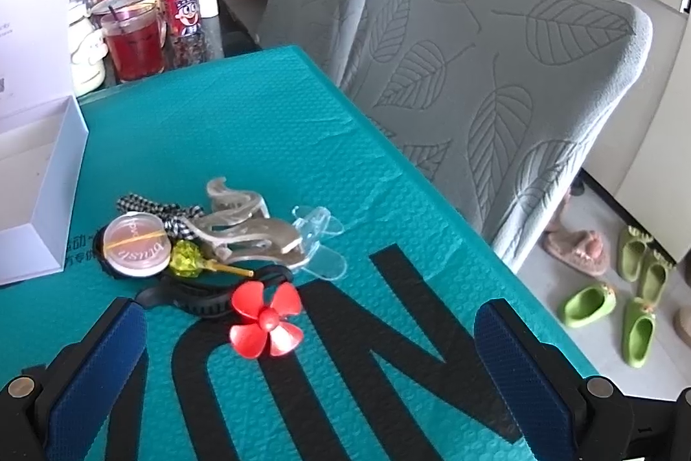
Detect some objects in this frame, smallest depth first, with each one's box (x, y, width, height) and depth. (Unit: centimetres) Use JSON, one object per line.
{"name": "red propeller toy", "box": [230, 281, 74, 78], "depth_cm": 22.9}
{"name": "round pink container", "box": [101, 213, 70, 65], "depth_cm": 26.9}
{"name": "green slipper", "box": [559, 283, 58, 44], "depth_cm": 99.1}
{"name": "green slipper", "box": [617, 226, 35, 56], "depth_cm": 109.4}

